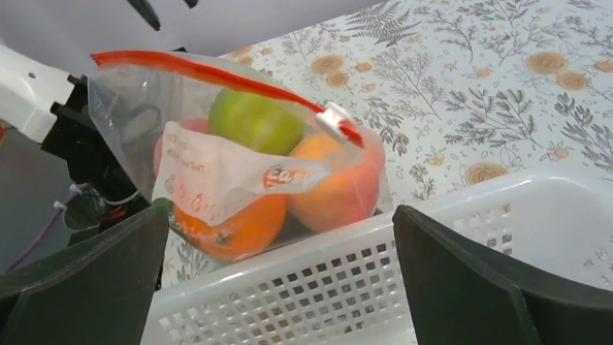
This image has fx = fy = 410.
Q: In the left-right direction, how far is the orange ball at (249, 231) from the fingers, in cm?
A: Left: 2.0 cm
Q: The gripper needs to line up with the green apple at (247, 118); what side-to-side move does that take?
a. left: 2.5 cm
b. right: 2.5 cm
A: a.
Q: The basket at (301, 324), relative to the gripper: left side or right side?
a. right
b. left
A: a.
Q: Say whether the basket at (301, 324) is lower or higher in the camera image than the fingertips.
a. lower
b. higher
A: a.
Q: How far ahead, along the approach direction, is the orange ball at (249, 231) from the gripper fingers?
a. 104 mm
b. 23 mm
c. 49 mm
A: c.
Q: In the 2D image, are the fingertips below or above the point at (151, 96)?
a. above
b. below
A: b.
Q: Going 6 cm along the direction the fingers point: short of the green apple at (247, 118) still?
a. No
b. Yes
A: b.
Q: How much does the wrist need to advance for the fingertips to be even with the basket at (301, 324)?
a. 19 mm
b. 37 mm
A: a.
